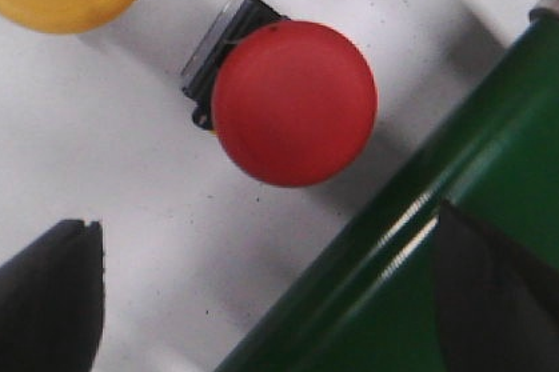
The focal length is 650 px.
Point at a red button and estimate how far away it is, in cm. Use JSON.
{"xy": [294, 92], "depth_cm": 14.6}
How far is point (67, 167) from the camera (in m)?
0.214
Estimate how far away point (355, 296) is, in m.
0.167
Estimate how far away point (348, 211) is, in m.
0.238
